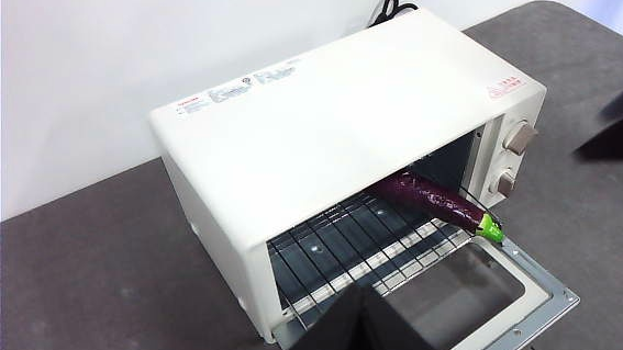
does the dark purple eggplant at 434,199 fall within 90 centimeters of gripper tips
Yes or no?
yes
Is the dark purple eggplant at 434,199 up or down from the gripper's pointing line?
Move down.
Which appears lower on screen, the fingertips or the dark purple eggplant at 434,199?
The fingertips are lower in the photo.
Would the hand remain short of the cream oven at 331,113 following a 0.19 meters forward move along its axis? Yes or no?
yes
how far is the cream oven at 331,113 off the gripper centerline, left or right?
My estimate is 3.0 centimeters left.
